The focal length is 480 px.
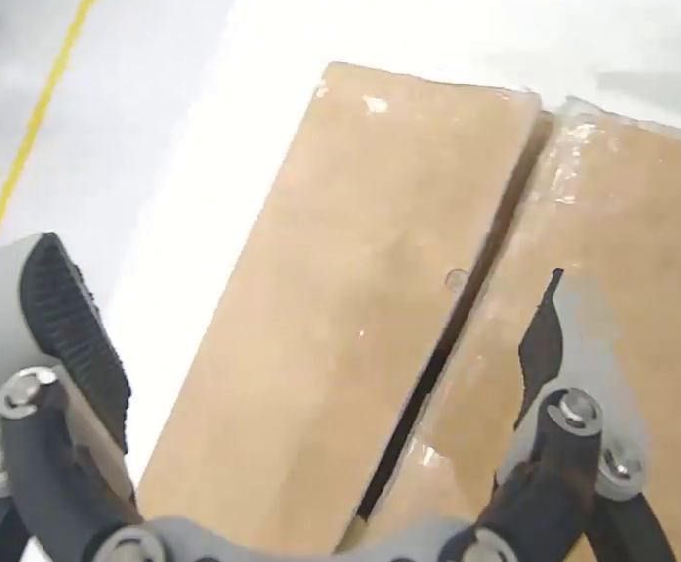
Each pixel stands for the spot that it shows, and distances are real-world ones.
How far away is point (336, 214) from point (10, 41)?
273.1 centimetres

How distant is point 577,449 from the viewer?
0.261 ft

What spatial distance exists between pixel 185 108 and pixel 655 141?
1467mm

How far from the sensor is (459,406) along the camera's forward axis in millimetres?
187

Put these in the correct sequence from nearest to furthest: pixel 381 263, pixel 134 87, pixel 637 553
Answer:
pixel 637 553
pixel 381 263
pixel 134 87

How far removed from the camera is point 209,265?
47.6 cm

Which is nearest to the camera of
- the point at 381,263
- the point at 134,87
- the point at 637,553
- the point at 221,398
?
the point at 637,553

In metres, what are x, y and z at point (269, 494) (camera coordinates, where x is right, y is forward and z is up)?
(-0.033, 0.223, -0.099)

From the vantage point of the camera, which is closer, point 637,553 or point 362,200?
point 637,553

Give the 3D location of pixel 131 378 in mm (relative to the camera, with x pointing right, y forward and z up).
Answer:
(-229, 508, -107)

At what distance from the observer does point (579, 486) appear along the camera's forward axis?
0.08 m

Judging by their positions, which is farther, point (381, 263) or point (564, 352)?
point (381, 263)

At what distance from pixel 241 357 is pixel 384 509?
98 mm

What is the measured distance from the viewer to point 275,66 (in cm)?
47.1

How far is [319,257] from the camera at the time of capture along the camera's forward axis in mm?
226

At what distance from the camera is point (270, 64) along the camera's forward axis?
474mm

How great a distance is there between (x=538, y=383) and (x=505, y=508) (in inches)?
1.40

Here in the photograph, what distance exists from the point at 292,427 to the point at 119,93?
68.63 inches

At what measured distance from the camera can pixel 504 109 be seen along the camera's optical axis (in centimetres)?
19.2

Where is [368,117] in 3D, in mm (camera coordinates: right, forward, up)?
(14, 224, 79)

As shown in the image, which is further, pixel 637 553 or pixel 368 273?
pixel 368 273

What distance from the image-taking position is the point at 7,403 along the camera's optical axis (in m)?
0.08

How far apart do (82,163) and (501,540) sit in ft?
6.19
